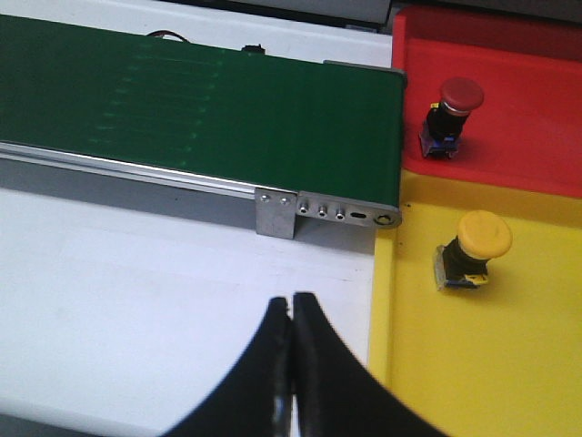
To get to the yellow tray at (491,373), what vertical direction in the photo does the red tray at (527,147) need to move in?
down
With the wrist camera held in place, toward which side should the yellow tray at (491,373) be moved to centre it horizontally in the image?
left
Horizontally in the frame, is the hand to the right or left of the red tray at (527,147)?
left
